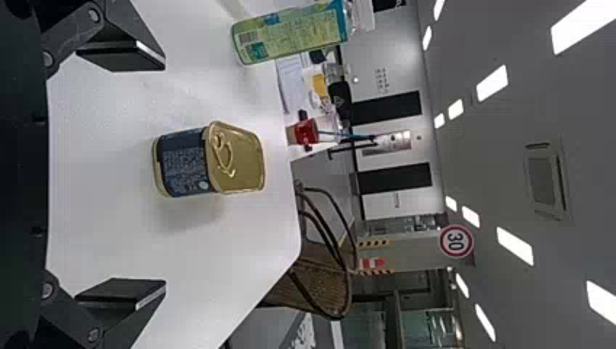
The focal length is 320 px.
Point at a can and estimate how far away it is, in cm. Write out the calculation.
Location: (208, 157)
Edges: (205, 129), (211, 193)
Size in the image = √((211 - 205)² + (193 - 129)²) = 64 px
Actual size ≈ 4.6 cm
Distance = focal length · actual size / size in the image = 320 · 4.6 / 64 = 23.0 cm
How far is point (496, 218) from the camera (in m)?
5.18
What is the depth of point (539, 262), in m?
3.88
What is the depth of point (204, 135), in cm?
22.7
